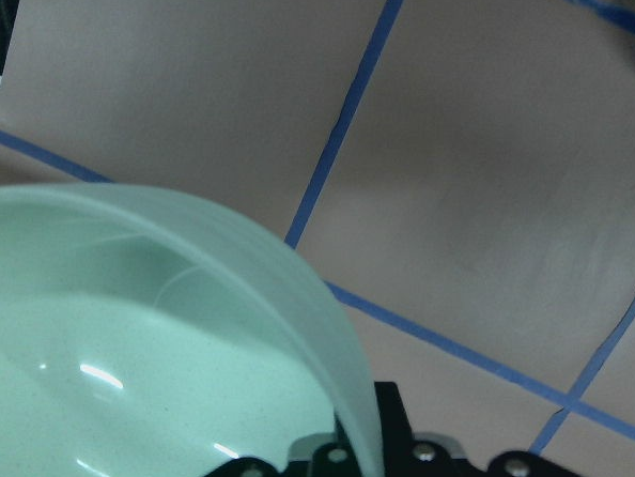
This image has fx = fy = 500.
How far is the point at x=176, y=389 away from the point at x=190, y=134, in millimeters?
Best guess: 211 mm.

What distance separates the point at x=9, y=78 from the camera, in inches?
The depth is 14.2 in.

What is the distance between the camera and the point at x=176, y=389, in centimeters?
Depth: 19.4 cm.

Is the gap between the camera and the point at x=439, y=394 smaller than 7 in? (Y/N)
N

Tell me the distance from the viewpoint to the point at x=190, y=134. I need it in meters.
The depth is 0.354 m.

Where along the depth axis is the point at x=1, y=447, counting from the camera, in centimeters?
The camera is 17.8 cm from the point at x=1, y=447.

